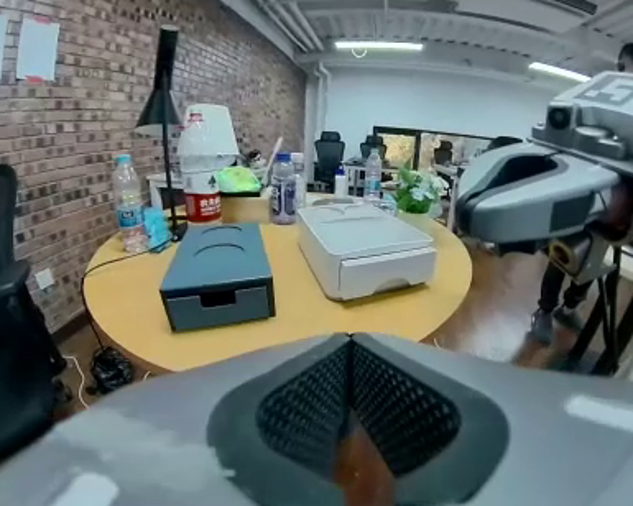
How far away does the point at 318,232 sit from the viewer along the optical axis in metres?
0.459

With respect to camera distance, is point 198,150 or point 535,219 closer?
point 535,219

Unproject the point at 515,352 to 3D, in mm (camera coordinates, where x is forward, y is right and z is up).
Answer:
(1219, 1158, -652)

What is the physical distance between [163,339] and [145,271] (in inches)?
8.32

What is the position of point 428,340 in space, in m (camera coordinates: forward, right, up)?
(0.320, 0.149, -0.125)

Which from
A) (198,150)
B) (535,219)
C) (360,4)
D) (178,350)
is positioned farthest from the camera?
(360,4)

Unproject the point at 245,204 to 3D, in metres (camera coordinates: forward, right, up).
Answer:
(0.697, -0.206, 0.136)

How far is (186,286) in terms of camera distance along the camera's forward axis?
0.995ft

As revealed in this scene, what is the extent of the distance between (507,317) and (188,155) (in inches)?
79.51

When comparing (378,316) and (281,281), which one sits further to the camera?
(281,281)

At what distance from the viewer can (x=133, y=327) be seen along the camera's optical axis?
31.7 cm

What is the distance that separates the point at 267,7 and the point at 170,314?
9.749 feet

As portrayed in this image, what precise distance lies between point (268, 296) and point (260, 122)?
2.768m

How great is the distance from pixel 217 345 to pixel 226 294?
2.61 inches

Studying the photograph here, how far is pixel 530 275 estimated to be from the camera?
1.914m

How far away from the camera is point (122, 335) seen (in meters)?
0.300

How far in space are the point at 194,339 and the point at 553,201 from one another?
37.7cm

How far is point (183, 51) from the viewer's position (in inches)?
51.81

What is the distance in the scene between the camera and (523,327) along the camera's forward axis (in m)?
1.374

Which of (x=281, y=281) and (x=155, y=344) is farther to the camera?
(x=281, y=281)

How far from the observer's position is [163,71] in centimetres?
43.2

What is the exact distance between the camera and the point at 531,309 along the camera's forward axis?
150.8cm

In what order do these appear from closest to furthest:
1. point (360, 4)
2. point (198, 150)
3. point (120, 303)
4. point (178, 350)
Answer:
1. point (178, 350)
2. point (120, 303)
3. point (198, 150)
4. point (360, 4)
